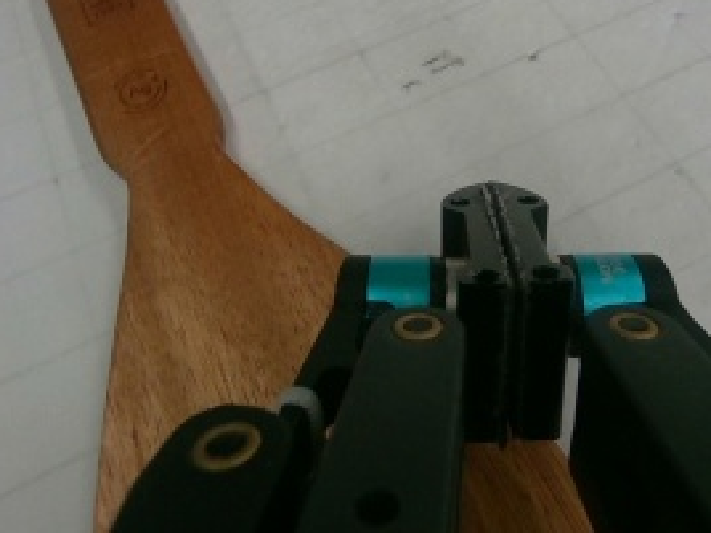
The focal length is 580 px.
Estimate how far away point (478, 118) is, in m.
0.12
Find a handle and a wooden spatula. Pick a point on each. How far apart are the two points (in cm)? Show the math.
Handle: at (141, 88), depth ≈ 12.8 cm
Wooden spatula: at (229, 285), depth ≈ 10.8 cm
Gap in the image plane ≈ 4.9 cm
Depth gap = 12.8 - 10.8 = 2.0 cm
Total distance = √(gap in the image plane² + depth gap²) = √(4.9² + 2.0²) = 5.3 cm
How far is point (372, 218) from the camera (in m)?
0.11
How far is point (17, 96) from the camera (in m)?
0.13
